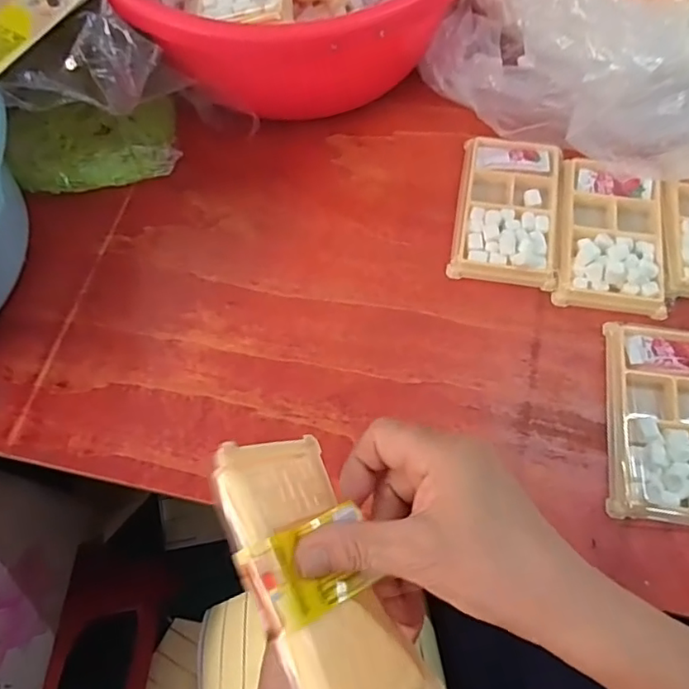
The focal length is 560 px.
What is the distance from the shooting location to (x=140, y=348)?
16.31 inches

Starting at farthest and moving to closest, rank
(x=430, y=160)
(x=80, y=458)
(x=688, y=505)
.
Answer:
(x=430, y=160) > (x=80, y=458) > (x=688, y=505)

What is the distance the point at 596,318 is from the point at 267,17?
318 mm

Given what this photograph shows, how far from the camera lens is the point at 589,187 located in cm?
45.2

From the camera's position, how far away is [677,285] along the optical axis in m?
0.409

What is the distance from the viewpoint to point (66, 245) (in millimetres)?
453

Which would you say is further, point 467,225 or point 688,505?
point 467,225

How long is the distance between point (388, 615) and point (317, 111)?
0.403 meters

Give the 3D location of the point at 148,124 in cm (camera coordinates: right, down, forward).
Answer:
(-16.9, -18.7, 49.6)

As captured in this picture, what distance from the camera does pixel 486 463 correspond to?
229 millimetres

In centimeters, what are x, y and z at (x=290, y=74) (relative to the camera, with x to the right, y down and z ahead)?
(-4.3, -21.4, 46.5)

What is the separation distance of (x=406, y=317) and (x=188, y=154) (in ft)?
0.775

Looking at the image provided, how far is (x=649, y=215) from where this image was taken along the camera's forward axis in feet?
1.469

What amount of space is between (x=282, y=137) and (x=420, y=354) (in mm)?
229

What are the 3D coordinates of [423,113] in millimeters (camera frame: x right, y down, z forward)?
(69, -200, 506)

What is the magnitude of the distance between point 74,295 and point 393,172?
0.276 metres

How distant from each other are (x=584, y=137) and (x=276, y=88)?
245mm

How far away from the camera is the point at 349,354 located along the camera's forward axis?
408mm

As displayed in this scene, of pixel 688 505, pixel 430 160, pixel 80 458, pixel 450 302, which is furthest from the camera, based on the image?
pixel 430 160

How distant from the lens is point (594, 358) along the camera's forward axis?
0.398 m

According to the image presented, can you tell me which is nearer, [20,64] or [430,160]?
[20,64]

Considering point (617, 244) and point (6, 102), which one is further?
point (617, 244)

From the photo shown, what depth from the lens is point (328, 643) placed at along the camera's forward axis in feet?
0.712
